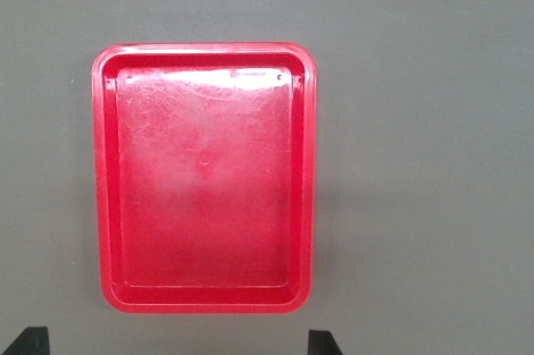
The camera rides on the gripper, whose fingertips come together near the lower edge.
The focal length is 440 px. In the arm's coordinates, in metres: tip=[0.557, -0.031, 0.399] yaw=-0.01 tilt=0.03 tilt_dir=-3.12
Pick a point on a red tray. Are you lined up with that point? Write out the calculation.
Red tray: pixel (205, 126)
Going straight down, the gripper lands at: (210, 189)
Offset right in the image: about -0.006 m
Offset up in the image: about 0.080 m
Image right, in the arm's axes = (cos(yaw), sin(yaw)) = (cos(-0.01), sin(-0.01)) = (1.000, -0.010)
Image up, in the arm's axes = (-sin(yaw), cos(yaw)) = (0.010, 1.000)
Move = offset right * image right + offset up * image up = -0.006 * (1.000, -0.010) + 0.080 * (0.010, 1.000) = (-0.005, 0.080) m
Target = tip + move = (0.557, -0.031) + (-0.005, 0.080) = (0.552, 0.049) m
Distance to move = sqrt((-0.005)^2 + 0.080^2) = 0.080 m
Lined up (within 0.02 m)? 0.080 >= 0.02, so no
